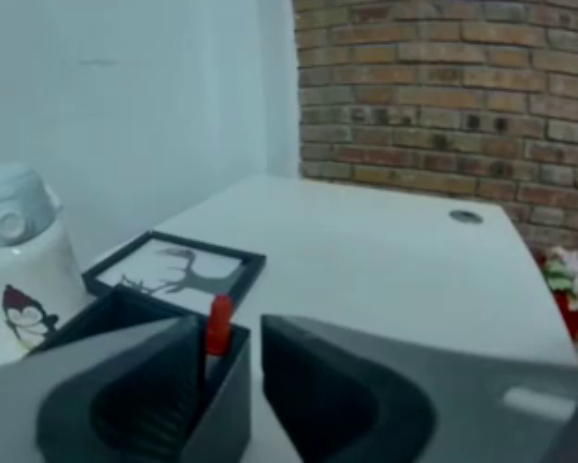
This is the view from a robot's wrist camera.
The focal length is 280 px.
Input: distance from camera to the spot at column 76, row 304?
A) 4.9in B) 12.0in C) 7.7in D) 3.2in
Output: C
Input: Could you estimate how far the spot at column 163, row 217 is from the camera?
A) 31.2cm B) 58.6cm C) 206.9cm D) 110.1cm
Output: B
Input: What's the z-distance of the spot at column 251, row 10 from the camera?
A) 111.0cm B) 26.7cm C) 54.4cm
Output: C
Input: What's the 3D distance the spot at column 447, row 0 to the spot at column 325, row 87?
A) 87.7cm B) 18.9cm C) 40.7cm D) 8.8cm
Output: C
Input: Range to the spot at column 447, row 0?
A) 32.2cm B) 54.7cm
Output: B
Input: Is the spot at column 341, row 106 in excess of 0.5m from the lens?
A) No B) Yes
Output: B
